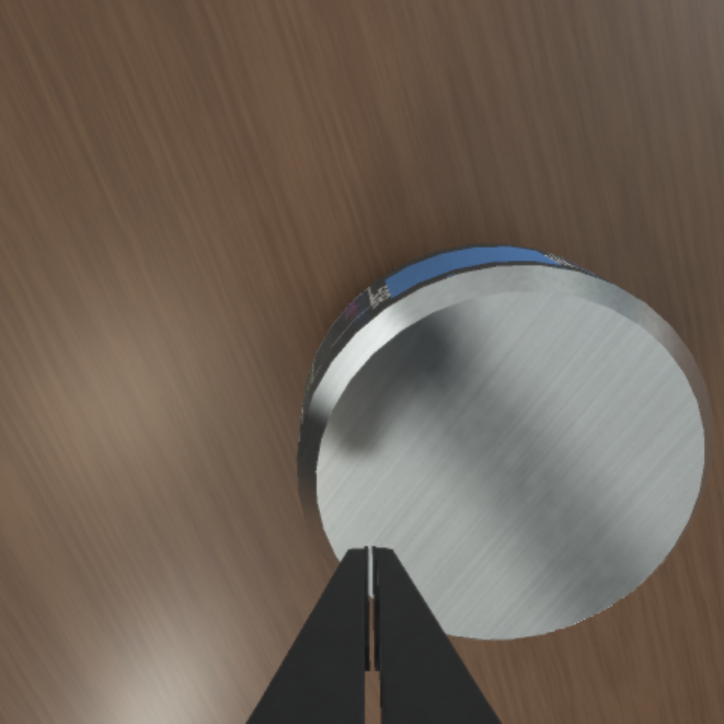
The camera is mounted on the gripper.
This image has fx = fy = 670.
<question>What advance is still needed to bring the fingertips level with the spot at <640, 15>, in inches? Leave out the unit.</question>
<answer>2.4</answer>
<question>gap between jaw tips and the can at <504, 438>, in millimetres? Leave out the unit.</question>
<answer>36</answer>
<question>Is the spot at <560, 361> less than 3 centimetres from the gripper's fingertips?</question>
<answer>no</answer>
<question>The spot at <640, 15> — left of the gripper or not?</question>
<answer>no</answer>
